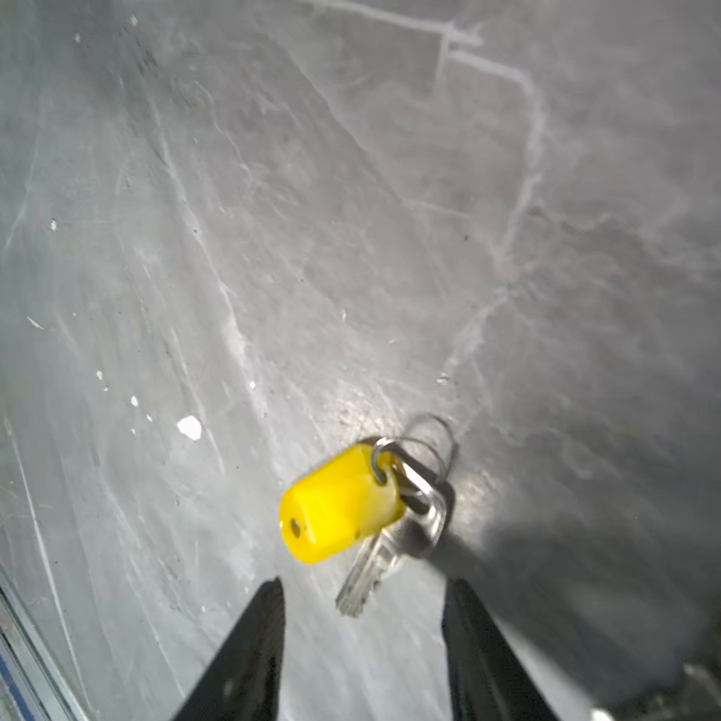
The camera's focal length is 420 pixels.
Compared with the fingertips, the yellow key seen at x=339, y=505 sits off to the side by 0.004m left.
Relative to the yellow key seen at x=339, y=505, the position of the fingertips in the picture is lower.
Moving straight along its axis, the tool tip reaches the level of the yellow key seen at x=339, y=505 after 0.020m.
